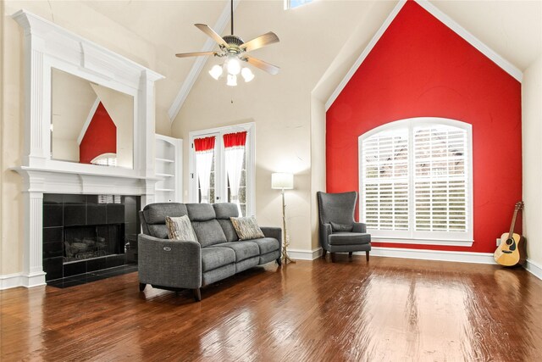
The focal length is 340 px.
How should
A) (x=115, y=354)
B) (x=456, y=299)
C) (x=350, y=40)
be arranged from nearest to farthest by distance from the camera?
(x=115, y=354) < (x=456, y=299) < (x=350, y=40)

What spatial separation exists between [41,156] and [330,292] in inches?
155

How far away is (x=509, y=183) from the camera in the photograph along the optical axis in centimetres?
533

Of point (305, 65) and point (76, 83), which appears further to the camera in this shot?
point (305, 65)

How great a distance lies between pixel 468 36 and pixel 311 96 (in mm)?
2684

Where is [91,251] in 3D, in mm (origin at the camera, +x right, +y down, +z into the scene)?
(-2724, 1069, 5242)

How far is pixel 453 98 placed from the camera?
18.8 ft

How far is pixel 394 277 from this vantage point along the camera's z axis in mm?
4555

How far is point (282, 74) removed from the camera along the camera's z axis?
620 centimetres

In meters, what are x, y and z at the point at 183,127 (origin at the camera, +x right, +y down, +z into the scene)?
(-1.89, -1.15, 7.45)

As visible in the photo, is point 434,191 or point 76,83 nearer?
point 76,83

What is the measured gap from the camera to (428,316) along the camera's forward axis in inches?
121

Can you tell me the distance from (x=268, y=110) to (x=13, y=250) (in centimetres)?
433

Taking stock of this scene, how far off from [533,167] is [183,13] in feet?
20.0

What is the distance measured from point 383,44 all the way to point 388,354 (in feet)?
18.0

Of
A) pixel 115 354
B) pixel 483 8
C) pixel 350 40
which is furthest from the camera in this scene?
pixel 350 40

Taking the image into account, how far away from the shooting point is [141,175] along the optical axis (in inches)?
226

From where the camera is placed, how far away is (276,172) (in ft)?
20.5

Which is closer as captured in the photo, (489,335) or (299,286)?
(489,335)

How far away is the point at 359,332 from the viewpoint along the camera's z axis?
2.71 m

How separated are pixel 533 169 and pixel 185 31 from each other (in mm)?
6097

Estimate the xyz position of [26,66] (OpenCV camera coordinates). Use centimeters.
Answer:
(-304, -142, 429)

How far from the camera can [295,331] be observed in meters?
2.74
